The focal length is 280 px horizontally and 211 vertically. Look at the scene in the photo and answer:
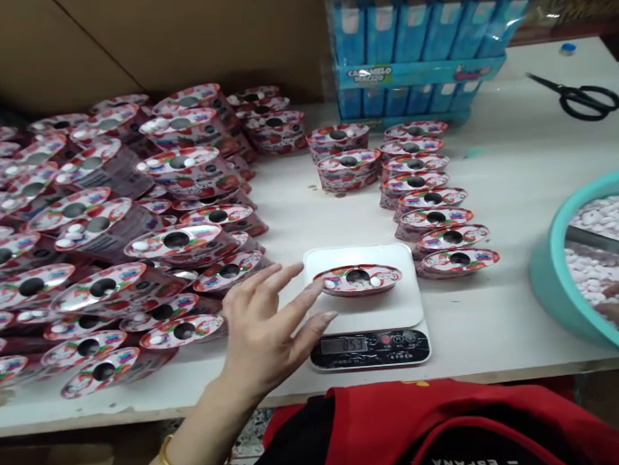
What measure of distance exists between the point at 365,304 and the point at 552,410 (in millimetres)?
217

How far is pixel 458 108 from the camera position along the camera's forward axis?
45.4 cm

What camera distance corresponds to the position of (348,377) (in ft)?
1.015

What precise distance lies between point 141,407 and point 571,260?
579mm

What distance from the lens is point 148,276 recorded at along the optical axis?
0.970 feet

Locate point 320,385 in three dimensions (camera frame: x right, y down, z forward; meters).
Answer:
(0.012, 0.246, 0.311)

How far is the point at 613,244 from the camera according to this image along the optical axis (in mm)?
280

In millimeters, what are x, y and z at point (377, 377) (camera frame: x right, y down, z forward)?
(83, 234, 305)

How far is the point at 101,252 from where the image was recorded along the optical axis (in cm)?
34.1

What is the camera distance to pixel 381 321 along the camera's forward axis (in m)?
0.312

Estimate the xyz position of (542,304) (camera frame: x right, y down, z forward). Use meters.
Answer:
(0.303, 0.121, 0.306)

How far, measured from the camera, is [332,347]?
31.5 centimetres

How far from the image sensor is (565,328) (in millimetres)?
288

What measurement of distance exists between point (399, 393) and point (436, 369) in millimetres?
129

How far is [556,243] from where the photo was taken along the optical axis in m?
0.249
